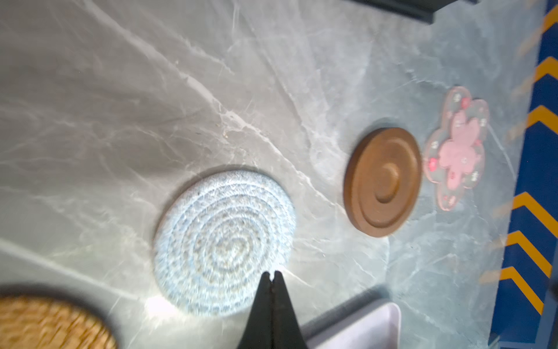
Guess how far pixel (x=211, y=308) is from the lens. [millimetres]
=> The depth is 154 millimetres.
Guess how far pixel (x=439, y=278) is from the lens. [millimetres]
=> The depth is 305 millimetres.
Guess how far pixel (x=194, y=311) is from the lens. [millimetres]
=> The depth is 148 millimetres.
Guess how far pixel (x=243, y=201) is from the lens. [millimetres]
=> The depth is 146 millimetres.
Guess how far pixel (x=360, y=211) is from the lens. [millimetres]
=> The depth is 192 millimetres.
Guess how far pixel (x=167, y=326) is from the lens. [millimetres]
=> The depth is 142 millimetres.
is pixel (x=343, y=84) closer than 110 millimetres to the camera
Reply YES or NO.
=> NO
